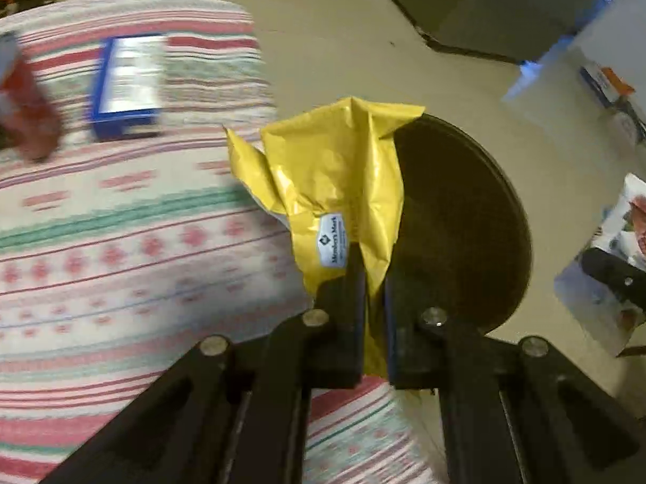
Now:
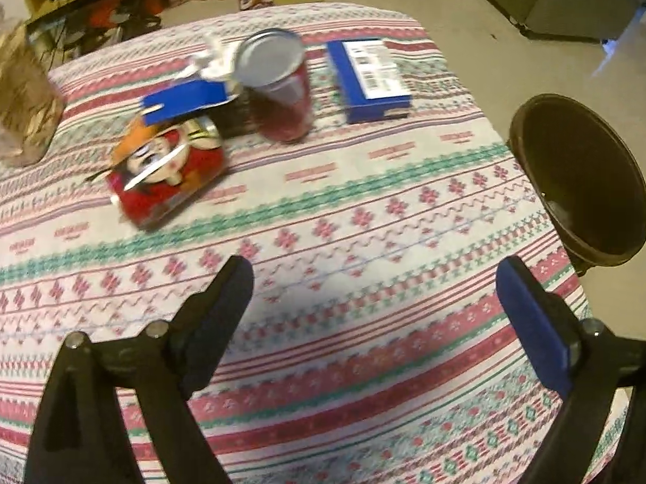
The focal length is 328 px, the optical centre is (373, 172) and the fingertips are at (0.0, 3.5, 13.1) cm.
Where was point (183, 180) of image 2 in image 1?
out of view
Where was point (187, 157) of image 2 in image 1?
out of view
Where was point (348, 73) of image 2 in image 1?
[104, 78]
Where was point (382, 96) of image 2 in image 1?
[122, 109]
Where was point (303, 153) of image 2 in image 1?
[44, 174]
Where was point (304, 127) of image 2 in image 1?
[39, 145]
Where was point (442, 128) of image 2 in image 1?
[204, 152]
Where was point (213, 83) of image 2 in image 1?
out of view
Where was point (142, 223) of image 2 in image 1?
out of view
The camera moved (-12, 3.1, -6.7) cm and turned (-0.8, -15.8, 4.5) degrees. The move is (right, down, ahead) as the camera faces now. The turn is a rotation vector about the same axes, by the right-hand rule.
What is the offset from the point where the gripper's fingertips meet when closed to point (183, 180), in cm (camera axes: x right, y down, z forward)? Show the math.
Match in image 1: out of view, so can't triangulate
Estimated depth ≈ 18.8 cm
Right of the camera ≈ -12.4 cm
Down from the camera ≈ 0.5 cm
Offset = (right, down, depth) − fingertips = (-12.4, 0.5, 18.8) − (0.0, 3.5, 13.1) = (-12.4, -3.0, 5.7) cm
Is that point where the fingertips would close? no
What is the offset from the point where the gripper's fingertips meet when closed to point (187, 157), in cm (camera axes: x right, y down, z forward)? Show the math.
Match in image 1: out of view, so can't triangulate
Estimated depth ≈ 18.7 cm
Right of the camera ≈ -12.1 cm
Down from the camera ≈ -1.0 cm
Offset = (right, down, depth) − fingertips = (-12.1, -1.0, 18.7) − (0.0, 3.5, 13.1) = (-12.1, -4.5, 5.6) cm
Is that point where the fingertips would close? no
